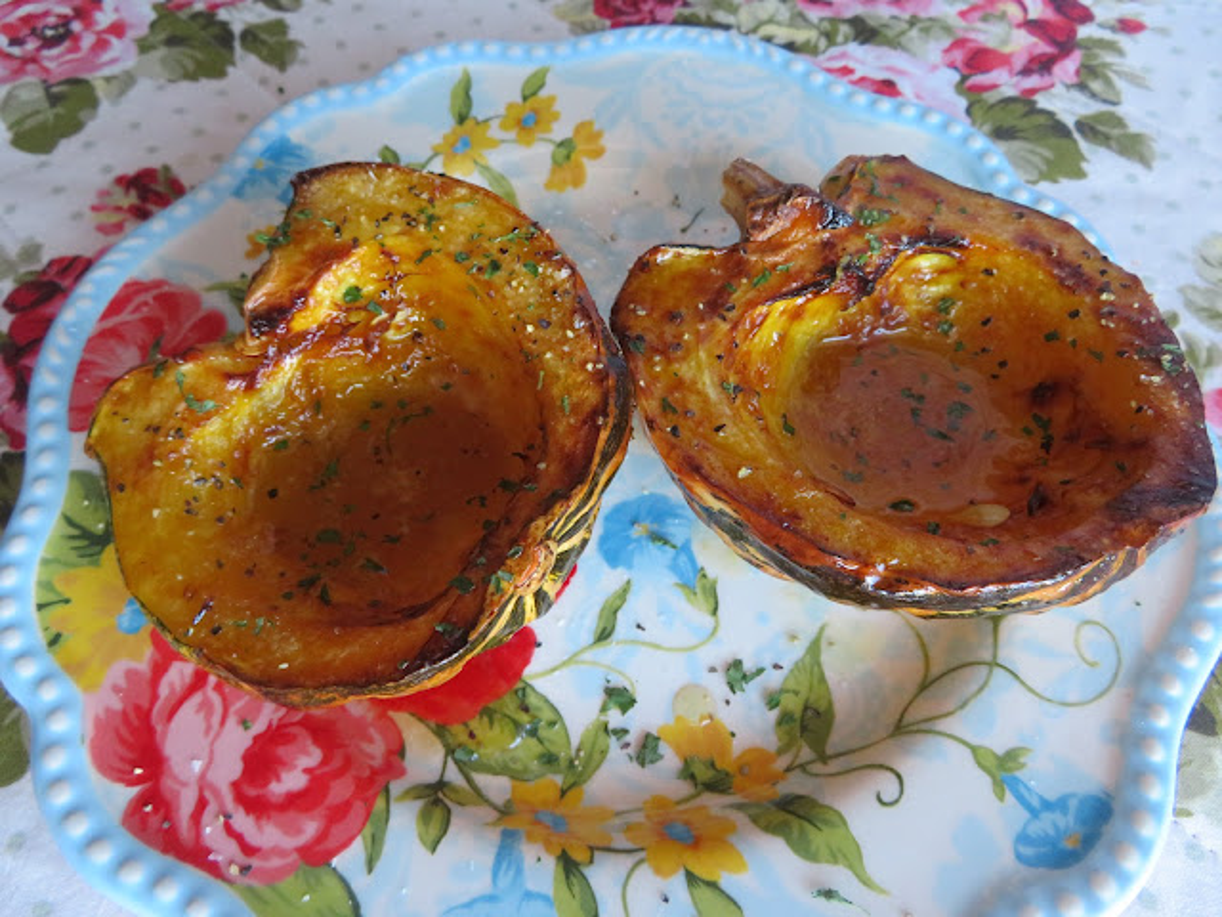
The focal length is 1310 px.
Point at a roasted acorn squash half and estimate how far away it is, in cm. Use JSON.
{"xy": [915, 392], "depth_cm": 27.7}
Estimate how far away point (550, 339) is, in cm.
25.3
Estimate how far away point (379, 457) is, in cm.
27.2
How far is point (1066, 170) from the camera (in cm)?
34.4
